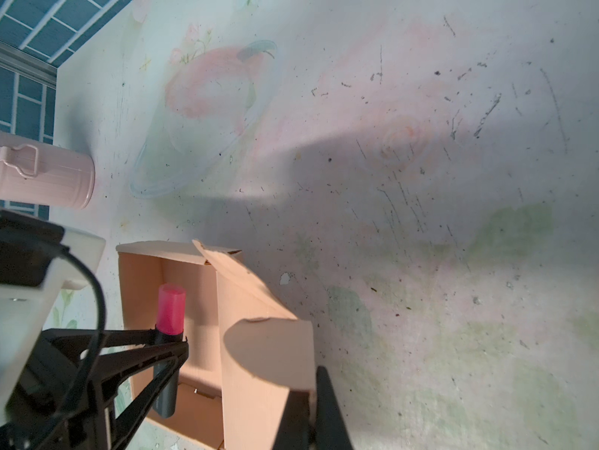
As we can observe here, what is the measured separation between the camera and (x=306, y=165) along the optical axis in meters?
0.236

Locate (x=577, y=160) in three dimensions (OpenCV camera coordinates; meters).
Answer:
(0.163, -0.035, 0.144)

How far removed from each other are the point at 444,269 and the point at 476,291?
2.2cm

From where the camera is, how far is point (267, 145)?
0.858ft

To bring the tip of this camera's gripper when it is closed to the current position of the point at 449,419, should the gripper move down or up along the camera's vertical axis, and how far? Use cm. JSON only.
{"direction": "down", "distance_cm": 6.6}

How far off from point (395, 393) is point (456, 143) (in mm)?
172

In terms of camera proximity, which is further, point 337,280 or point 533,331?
point 337,280

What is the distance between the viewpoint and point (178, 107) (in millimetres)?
342

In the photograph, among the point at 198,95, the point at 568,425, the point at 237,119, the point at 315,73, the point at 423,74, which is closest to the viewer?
the point at 568,425

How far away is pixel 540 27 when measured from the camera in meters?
0.160

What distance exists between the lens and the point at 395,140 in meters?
0.198

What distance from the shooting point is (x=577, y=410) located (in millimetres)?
132

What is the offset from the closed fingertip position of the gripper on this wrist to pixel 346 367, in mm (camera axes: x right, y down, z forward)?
(35, 52, 104)

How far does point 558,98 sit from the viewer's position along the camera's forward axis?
15.2 cm

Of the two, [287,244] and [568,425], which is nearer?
[568,425]

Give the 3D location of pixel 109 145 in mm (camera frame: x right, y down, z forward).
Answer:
(-311, -121, 425)

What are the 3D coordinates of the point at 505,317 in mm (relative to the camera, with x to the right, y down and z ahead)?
(129, 53, 152)

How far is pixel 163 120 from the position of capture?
35.6 centimetres

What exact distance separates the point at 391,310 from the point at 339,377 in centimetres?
6.7

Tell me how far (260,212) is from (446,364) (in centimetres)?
19.3

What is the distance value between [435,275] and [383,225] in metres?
0.048

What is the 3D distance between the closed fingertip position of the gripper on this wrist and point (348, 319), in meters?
0.115

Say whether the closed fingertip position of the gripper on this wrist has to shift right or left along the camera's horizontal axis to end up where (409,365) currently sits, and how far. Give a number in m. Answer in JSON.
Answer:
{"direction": "right", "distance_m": 0.076}

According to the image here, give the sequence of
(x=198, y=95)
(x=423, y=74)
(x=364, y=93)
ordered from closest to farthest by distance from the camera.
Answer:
(x=423, y=74)
(x=364, y=93)
(x=198, y=95)

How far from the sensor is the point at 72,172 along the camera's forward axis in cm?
41.2

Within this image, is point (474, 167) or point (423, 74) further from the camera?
point (423, 74)

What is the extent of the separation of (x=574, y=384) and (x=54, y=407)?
0.275 m
